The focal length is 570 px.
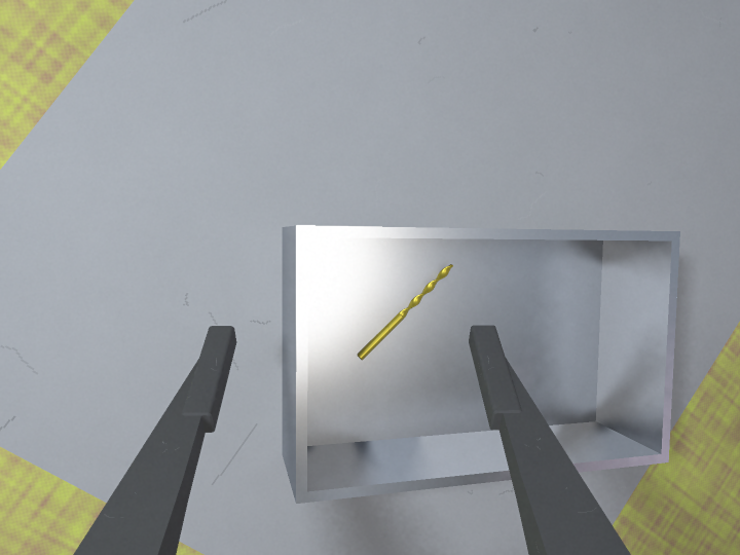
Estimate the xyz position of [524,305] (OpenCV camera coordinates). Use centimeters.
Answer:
(6.6, 1.2, 24.0)

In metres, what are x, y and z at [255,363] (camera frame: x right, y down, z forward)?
(-0.044, 0.033, 0.216)

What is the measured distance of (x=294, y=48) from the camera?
21.1 centimetres

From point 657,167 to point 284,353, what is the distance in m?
0.18

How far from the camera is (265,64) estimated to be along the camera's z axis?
20.9 centimetres

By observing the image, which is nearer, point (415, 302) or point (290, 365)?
point (290, 365)

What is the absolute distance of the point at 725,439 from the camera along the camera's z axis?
0.911 ft

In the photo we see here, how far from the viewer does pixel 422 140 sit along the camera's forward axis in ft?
0.74

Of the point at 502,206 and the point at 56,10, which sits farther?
the point at 502,206

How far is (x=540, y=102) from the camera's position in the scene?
9.39 inches

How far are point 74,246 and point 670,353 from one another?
22.1 centimetres

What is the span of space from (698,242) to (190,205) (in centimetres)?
22.7

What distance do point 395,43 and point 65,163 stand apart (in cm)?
12.9

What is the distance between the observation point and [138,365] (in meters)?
0.20

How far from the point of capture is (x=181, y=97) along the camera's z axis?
0.20 metres

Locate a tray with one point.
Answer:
[422, 372]

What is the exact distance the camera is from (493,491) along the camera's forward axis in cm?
24.6
